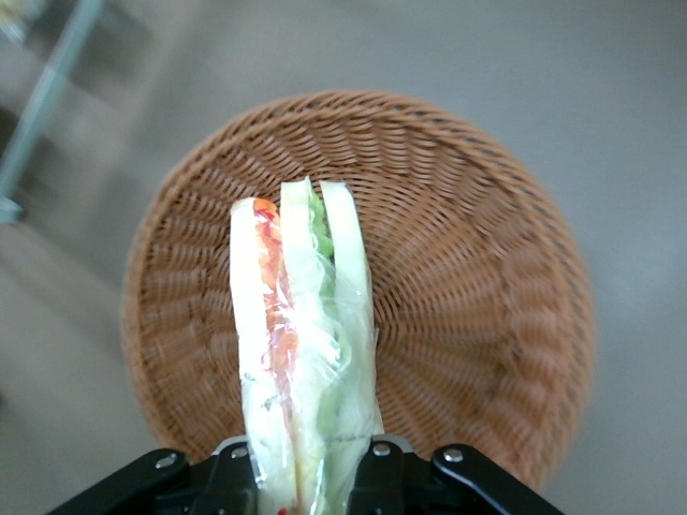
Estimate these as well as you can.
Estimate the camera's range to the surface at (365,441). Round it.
About 11 cm.
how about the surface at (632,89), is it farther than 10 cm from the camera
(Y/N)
Y.
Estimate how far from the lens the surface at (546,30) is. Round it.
About 28 cm.
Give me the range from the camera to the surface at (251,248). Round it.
About 15 cm.
